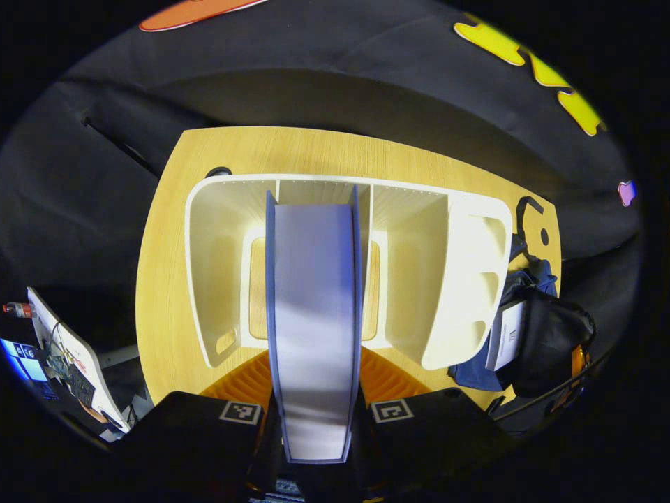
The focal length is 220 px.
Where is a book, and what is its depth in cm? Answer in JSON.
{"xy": [313, 314], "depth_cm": 10.3}
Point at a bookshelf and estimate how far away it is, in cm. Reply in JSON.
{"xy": [474, 279], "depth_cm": 19.6}
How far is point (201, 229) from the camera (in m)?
0.198
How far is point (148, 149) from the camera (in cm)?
44.0
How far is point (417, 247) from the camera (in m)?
0.257
